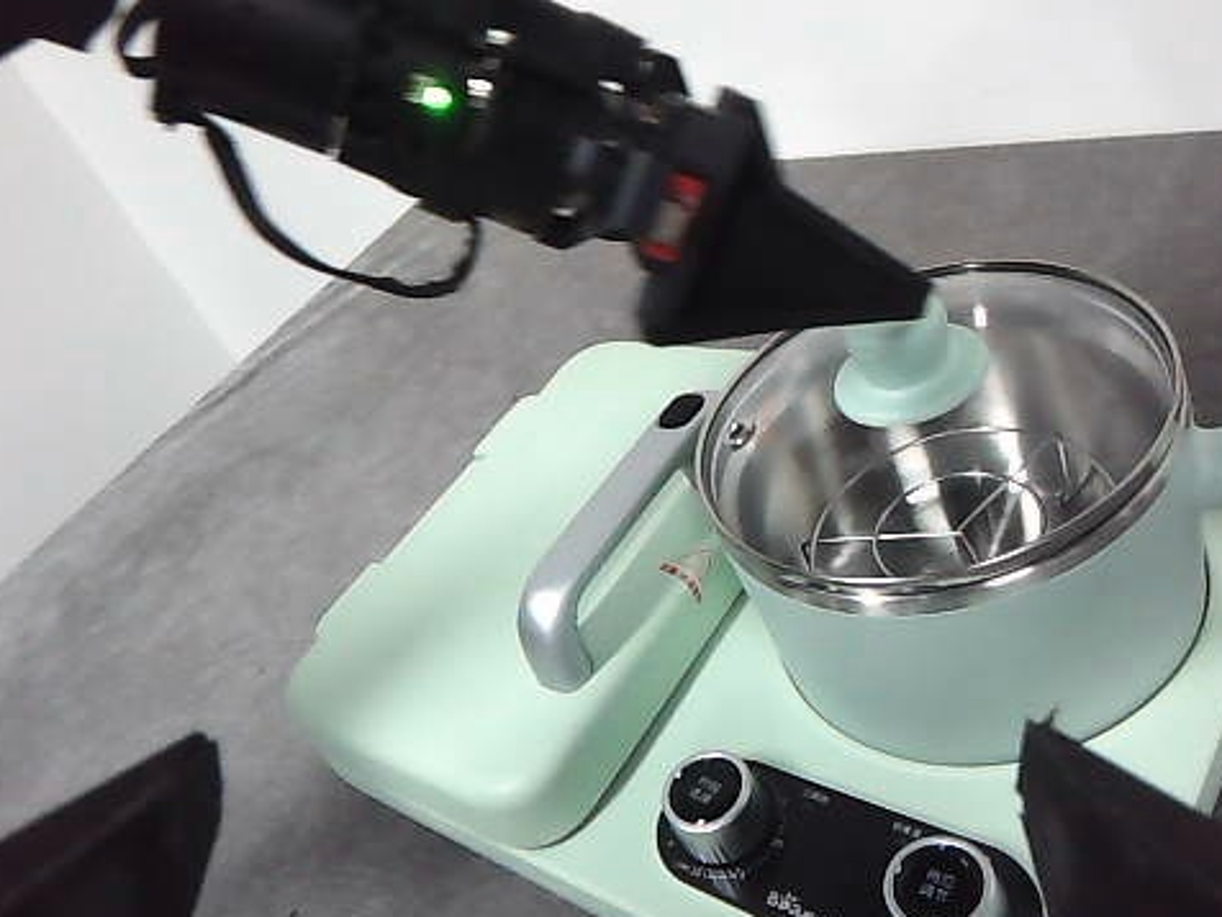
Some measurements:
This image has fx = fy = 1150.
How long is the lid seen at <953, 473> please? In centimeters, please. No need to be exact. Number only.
15
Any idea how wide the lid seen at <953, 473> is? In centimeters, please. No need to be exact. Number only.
9
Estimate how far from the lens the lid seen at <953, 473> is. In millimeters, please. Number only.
380
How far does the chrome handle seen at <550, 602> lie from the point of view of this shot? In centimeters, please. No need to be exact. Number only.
44
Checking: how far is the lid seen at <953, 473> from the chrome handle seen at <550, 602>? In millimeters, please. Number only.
154
